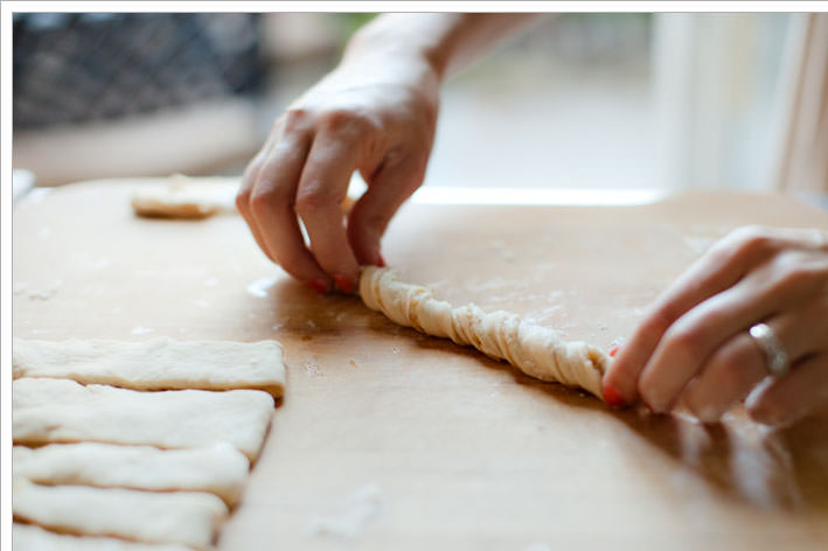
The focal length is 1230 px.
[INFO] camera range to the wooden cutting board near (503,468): 508 mm
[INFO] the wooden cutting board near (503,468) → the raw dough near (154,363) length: 181 mm
